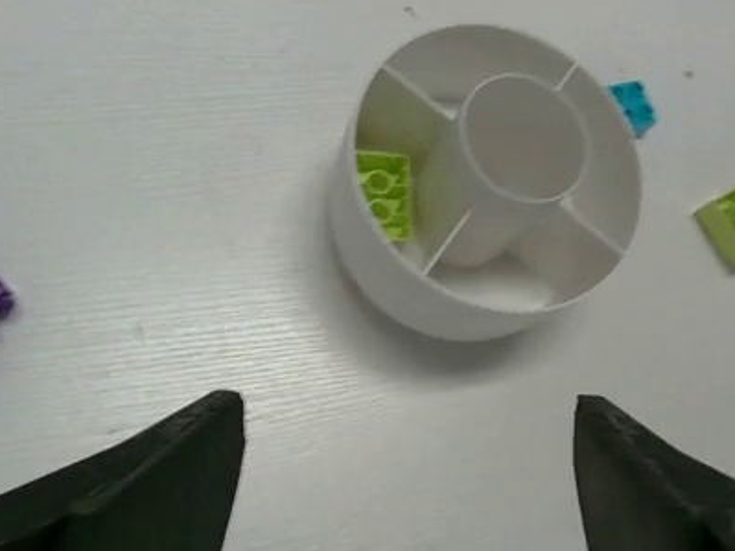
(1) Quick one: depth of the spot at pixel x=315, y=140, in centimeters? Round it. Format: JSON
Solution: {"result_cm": 43}
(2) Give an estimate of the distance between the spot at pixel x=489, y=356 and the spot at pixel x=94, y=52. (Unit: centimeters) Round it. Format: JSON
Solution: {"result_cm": 28}
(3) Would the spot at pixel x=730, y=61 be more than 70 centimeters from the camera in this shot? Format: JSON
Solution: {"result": false}
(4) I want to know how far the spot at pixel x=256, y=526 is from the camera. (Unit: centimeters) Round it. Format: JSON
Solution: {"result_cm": 36}
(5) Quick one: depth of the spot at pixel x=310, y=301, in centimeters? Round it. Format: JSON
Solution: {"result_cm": 40}
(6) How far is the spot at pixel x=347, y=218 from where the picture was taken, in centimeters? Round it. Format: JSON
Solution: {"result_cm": 34}
